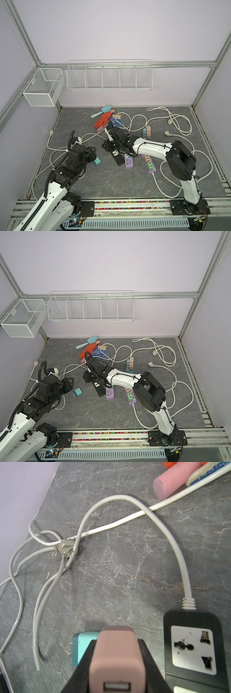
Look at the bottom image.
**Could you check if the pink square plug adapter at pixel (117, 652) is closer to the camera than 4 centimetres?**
no

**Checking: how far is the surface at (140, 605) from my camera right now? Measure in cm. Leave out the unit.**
18

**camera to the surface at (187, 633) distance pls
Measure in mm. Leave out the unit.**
125

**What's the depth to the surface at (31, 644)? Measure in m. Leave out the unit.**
0.29

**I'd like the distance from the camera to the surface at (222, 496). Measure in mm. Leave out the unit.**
154

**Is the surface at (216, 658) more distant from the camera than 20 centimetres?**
no

